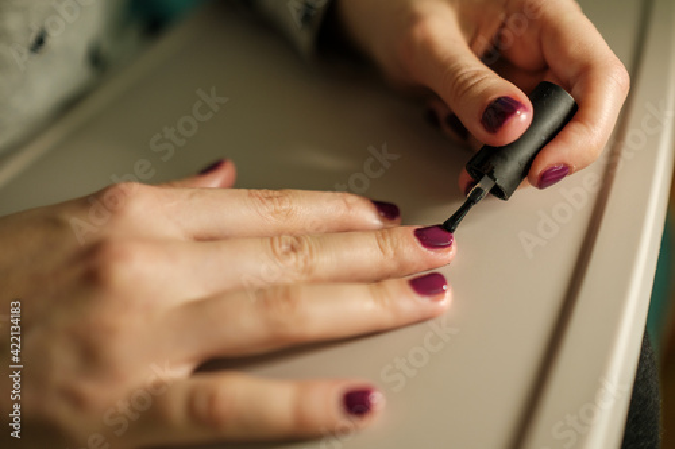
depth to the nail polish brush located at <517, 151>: 21 cm
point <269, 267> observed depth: 21 cm
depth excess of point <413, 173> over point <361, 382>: 5 cm
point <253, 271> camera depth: 21 cm
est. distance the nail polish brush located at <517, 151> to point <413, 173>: 4 cm
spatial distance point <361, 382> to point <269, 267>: 4 cm
